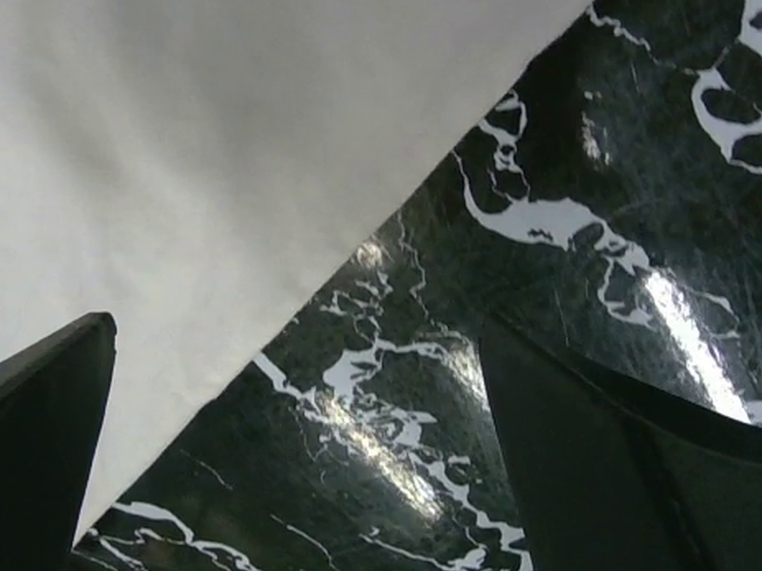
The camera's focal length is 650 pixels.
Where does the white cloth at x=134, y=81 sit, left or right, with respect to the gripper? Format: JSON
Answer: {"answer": "left"}
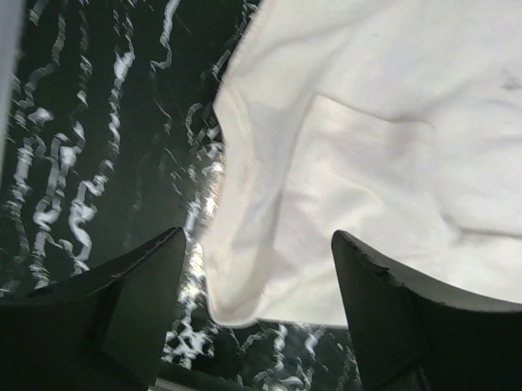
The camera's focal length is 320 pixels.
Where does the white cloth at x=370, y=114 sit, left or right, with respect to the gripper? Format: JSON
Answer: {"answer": "right"}
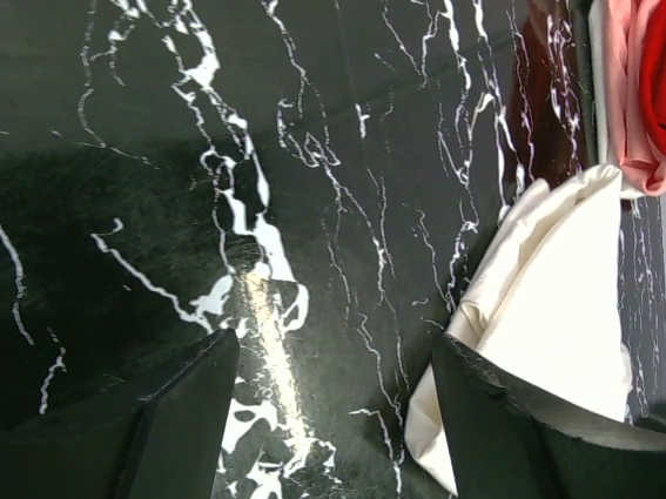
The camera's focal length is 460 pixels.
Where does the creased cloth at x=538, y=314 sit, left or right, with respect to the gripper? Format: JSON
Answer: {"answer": "right"}
